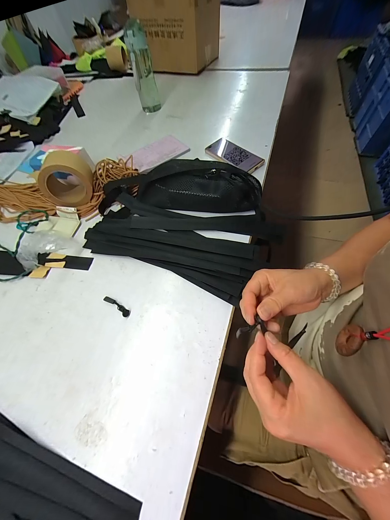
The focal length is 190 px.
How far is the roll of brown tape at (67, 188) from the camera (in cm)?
45.9
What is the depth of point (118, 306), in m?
0.350
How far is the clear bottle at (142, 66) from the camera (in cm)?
63.9
